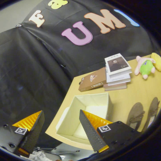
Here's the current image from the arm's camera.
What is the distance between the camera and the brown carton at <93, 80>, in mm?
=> 600 millimetres
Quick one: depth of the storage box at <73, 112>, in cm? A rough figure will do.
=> 36 centimetres
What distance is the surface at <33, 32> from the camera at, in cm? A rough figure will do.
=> 65 centimetres
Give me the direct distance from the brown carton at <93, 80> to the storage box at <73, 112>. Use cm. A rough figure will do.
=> 34 centimetres
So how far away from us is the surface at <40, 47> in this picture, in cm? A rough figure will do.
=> 74 centimetres
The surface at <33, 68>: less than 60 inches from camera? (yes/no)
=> Yes
